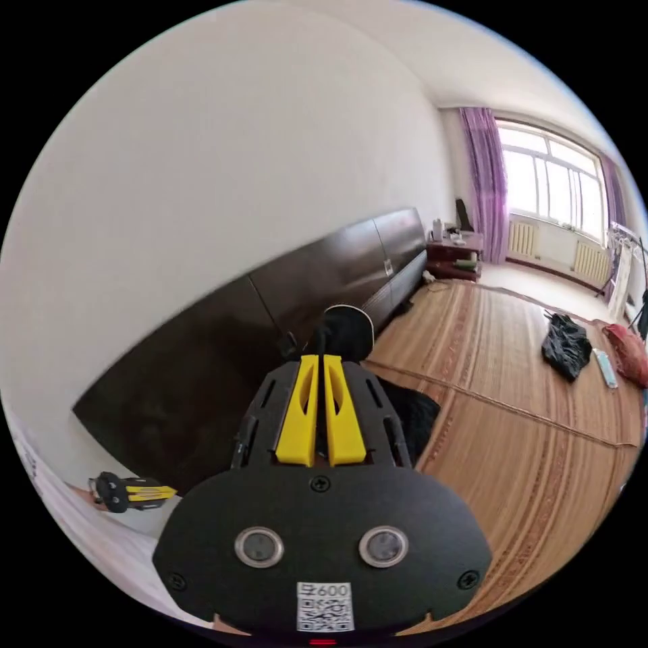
Prompt: Tell me the distance from the viewpoint to the spot at 395,482. [centimeters] Spell it out.
Response: four centimetres

Prompt: How far off is the spot at 307,485 from whoever took this picture (centimeters)? Spell it out.
Response: four centimetres

